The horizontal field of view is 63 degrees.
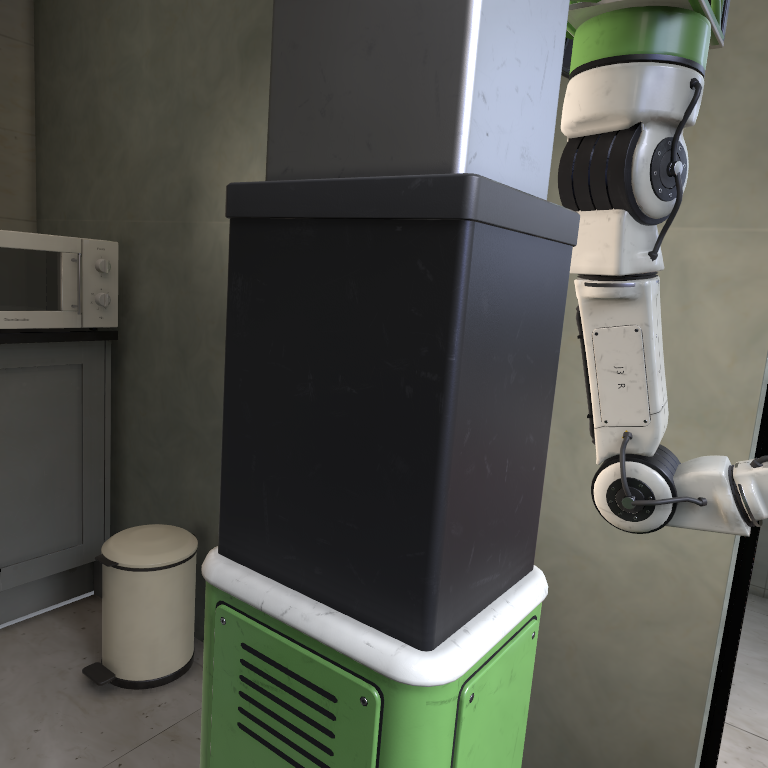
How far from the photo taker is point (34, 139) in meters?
2.247

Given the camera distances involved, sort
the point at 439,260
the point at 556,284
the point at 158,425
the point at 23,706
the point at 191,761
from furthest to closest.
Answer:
the point at 158,425 > the point at 23,706 > the point at 191,761 > the point at 556,284 > the point at 439,260

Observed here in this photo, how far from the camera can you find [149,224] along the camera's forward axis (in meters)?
1.893

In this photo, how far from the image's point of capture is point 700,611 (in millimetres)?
1069

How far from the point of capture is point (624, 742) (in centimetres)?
116.7

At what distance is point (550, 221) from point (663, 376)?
1.537ft

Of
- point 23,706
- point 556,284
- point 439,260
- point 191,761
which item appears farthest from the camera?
point 23,706

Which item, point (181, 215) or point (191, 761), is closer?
point (191, 761)

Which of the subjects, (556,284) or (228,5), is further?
(228,5)

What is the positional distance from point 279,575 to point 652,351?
0.513 metres

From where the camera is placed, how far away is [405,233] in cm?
31.0

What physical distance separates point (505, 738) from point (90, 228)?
2.121m

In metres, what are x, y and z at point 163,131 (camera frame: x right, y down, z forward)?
(-0.635, -0.728, 1.814)

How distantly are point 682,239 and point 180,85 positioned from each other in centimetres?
140.8

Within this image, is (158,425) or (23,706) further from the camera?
(158,425)

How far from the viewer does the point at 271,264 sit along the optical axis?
0.366 m

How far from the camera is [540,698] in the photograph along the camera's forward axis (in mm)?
1261

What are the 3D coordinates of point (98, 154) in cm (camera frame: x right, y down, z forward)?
(-91.6, -73.7, 202.1)

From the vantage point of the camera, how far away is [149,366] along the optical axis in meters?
1.956

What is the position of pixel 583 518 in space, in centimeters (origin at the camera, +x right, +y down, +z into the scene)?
(37.3, 25.1, 117.6)

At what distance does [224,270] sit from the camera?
5.612 ft

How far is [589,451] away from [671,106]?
666 mm

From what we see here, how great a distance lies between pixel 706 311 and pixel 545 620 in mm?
655
